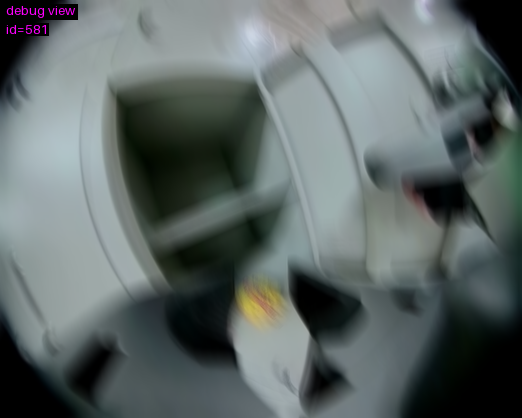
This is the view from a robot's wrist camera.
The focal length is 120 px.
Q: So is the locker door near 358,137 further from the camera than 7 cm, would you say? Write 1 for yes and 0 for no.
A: 1
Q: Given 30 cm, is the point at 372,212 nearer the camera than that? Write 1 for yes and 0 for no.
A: 1
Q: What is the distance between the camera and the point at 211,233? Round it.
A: 47 cm
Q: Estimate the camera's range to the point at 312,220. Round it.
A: 22 cm
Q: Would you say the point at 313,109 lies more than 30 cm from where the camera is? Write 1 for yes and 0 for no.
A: 0
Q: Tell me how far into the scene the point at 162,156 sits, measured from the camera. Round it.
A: 33 cm
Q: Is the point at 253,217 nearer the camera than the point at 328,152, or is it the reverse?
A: the point at 328,152
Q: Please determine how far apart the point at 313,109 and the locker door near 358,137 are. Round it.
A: 8 cm
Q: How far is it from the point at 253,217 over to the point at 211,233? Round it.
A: 18 cm
